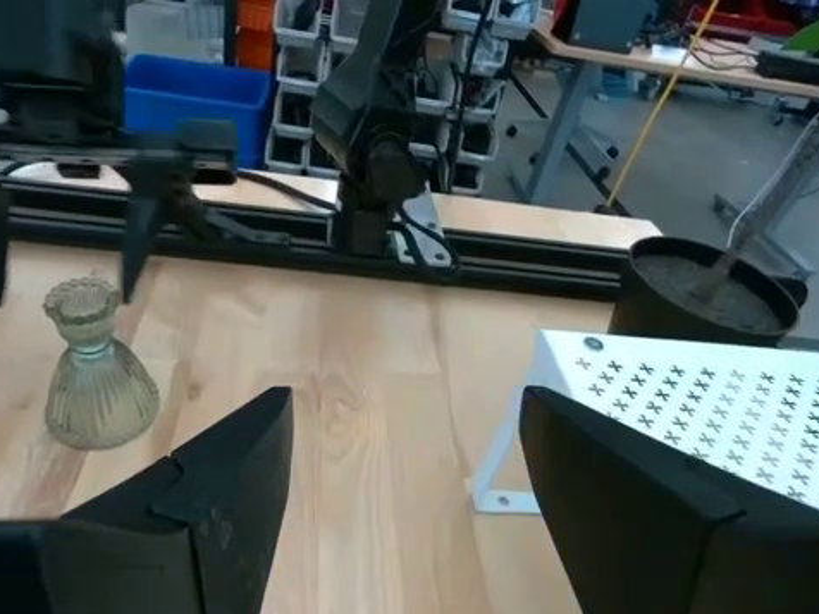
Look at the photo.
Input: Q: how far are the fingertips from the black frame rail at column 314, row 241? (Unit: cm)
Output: 42.4
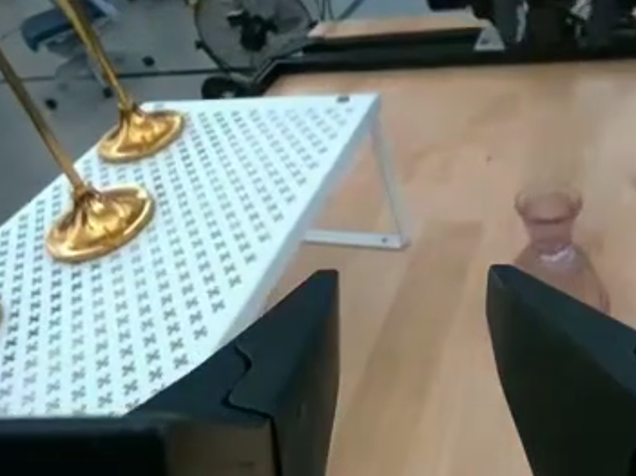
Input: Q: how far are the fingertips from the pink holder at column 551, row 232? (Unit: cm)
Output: 25.3
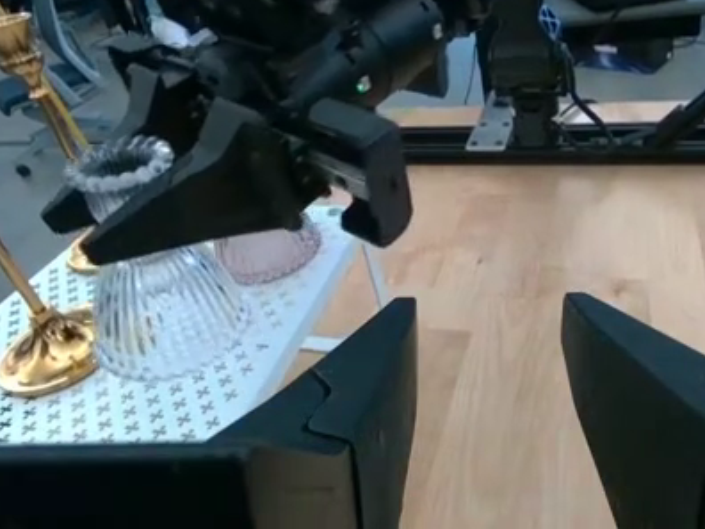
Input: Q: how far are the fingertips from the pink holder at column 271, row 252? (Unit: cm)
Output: 25.1
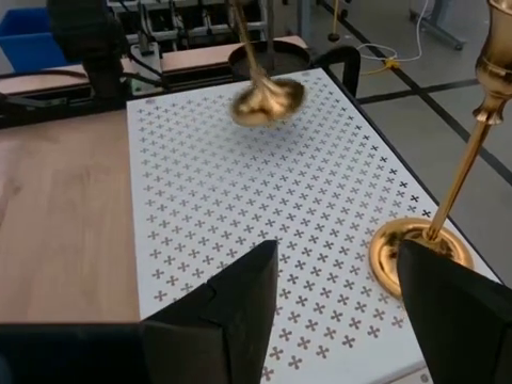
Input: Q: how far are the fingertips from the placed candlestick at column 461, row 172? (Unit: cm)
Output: 9.4
